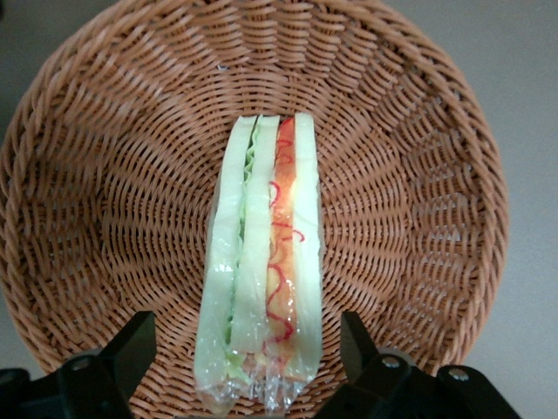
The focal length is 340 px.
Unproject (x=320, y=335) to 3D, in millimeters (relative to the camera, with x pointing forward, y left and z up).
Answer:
(134, -15, -48)

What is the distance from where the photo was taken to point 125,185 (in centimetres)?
22.5

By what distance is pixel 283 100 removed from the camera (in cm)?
22.2

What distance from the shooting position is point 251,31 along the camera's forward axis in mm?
199

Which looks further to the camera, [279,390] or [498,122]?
[498,122]

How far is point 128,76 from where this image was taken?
0.198 m

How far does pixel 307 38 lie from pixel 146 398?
9.91 inches

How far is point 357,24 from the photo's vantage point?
0.610ft

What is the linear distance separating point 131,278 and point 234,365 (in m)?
0.142

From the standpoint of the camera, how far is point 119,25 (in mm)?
174

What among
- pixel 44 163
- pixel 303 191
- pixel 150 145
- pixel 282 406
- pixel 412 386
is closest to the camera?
pixel 412 386

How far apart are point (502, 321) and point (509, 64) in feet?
0.642

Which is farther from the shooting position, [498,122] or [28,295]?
[498,122]

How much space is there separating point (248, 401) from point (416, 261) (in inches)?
5.94

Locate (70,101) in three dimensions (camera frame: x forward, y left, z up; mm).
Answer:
(187, 118, 62)

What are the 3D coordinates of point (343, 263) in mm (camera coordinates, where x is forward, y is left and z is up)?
(236, -44, -34)

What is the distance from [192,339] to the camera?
0.791 feet

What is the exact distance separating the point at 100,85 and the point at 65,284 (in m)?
0.126

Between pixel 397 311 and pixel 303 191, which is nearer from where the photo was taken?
pixel 303 191

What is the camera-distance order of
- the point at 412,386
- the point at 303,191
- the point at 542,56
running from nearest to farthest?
the point at 412,386 < the point at 303,191 < the point at 542,56

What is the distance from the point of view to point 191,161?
22.6 cm

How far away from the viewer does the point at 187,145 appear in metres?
0.225

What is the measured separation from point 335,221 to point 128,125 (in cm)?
15.1
